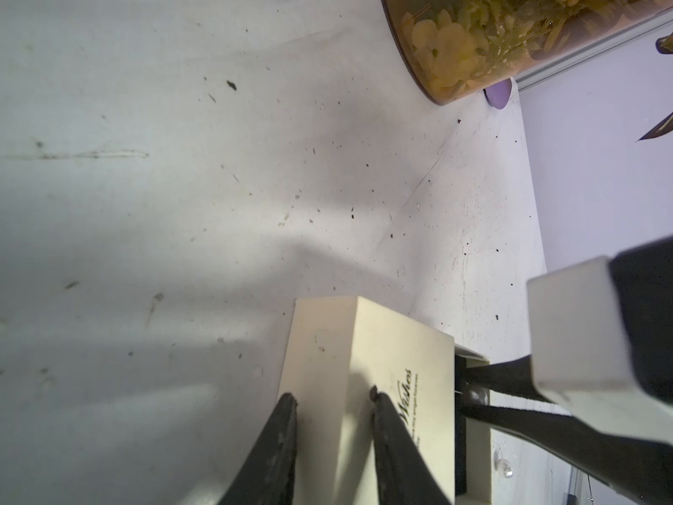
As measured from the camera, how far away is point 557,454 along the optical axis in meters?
0.12

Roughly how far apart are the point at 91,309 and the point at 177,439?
0.04 m

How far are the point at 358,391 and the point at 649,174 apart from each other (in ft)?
2.48

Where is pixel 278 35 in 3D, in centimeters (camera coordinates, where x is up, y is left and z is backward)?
(9.5, 2.7, -13.2)

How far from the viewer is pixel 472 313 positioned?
0.27 meters

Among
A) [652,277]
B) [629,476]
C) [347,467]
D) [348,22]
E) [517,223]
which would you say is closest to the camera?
[652,277]

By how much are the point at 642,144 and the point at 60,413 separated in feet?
2.75

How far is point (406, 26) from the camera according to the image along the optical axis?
210mm

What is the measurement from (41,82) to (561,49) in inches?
11.70

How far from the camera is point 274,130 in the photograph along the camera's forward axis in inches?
4.88

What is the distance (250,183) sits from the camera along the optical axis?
0.368ft

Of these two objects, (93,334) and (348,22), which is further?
(348,22)

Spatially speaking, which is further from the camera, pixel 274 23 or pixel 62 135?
pixel 274 23

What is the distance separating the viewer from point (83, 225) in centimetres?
7.5

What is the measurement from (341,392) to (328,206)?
0.269 ft

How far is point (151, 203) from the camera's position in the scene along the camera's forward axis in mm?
87

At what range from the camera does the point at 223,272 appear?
0.10m

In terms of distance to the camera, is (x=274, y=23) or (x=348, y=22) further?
(x=348, y=22)

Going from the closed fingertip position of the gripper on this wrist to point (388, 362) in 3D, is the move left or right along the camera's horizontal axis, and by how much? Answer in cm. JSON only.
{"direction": "right", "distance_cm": 1.9}

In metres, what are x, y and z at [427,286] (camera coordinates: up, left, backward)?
(-0.024, -0.068, -0.210)

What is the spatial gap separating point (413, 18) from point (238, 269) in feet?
0.71

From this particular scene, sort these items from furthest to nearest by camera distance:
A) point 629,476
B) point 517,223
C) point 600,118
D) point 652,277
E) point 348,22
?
point 600,118 > point 517,223 > point 348,22 > point 629,476 > point 652,277

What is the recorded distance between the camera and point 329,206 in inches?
5.66

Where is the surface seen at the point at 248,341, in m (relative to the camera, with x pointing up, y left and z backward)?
(-0.031, 0.032, -0.105)

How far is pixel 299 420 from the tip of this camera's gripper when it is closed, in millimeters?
14

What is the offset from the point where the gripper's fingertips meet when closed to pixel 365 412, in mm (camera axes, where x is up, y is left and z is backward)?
(0, -9, 3)

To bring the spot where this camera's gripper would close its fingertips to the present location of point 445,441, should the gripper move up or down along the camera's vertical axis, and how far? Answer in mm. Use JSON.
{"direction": "down", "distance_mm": 29}
